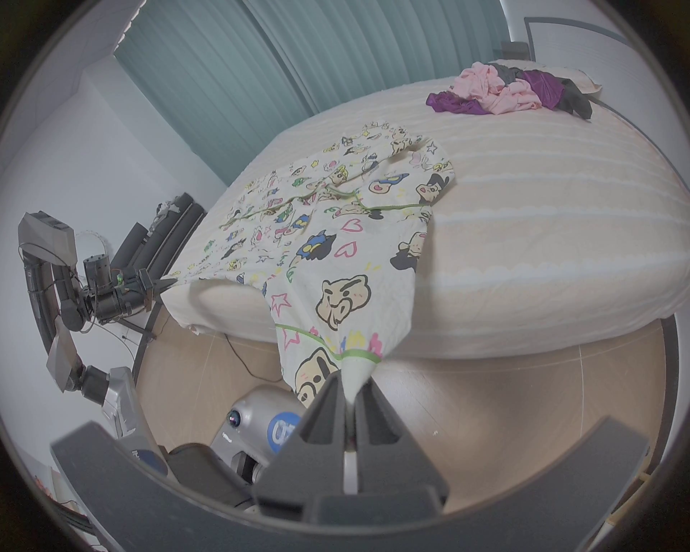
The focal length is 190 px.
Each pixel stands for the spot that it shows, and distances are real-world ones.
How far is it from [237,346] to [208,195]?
6.981 ft

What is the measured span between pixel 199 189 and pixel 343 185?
2.49 m

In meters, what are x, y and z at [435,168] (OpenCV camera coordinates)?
(0.129, -0.154, 0.227)

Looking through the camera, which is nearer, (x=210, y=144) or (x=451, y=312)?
(x=451, y=312)

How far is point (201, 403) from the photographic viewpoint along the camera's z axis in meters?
0.71

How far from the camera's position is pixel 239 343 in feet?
2.71

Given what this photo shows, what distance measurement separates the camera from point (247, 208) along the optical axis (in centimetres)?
47.7

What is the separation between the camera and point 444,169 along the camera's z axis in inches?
8.88

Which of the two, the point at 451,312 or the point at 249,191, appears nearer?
the point at 451,312

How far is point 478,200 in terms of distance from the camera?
7.57 inches

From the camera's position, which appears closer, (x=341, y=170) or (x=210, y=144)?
(x=341, y=170)

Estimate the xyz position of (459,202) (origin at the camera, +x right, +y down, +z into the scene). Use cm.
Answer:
(14.4, -9.3, 20.2)

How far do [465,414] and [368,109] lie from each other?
1.14m

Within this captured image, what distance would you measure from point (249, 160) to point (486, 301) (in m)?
2.52

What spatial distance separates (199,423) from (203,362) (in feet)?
1.13

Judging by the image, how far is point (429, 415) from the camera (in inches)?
16.17

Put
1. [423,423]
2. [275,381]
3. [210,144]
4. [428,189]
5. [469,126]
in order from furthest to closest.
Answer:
1. [210,144]
2. [275,381]
3. [423,423]
4. [469,126]
5. [428,189]

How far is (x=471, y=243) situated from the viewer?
17.1cm

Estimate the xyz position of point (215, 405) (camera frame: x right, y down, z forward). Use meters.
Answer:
(-0.637, 0.633, 0.680)

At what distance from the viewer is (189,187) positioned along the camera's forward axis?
1.68m

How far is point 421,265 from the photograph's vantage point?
18.6cm

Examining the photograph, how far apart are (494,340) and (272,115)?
2180mm

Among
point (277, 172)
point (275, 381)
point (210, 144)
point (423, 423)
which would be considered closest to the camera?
point (423, 423)
